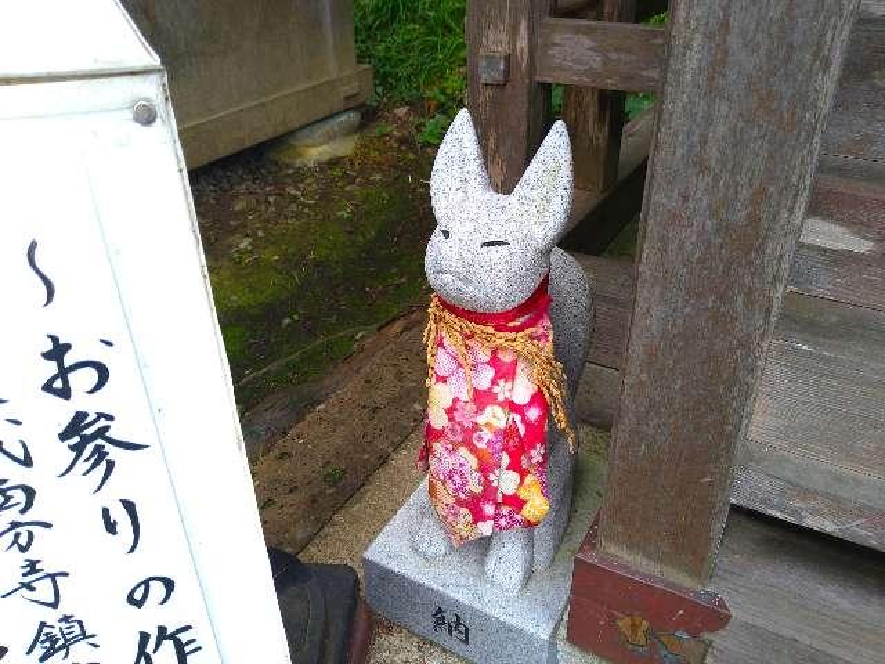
1. Nearer to camera: the spot at pixel <516, 58>, or the braided gold rope necklace near <499, 340>?
A) the braided gold rope necklace near <499, 340> B) the spot at pixel <516, 58>
A
2. From where the camera stands, is the spot at pixel <79, 199> or the spot at pixel <851, 462> closer?
A) the spot at pixel <851, 462> B) the spot at pixel <79, 199>
B
3. Range to the stone fox statue near <499, 358>?
A) 75 in B) 41 in
B
4. Work out how far the red floral kimono cloth near <491, 417> is from the camera's viewpoint.
A) 42 in B) 110 in C) 179 in D) 68 in
A
5. What is the depth value of the spot at pixel <772, 407>?
A) 38 in B) 24 in C) 60 in
A
6. Checking: how far is the red floral kimono cloth near <491, 417> from the stone fox statue near <499, 358>?
A) 5 in B) 2 in
B
7. how far is it the spot at pixel <772, 407> to the braided gold rope necklace near <499, 340>
A) 7 in B) 10 in
B
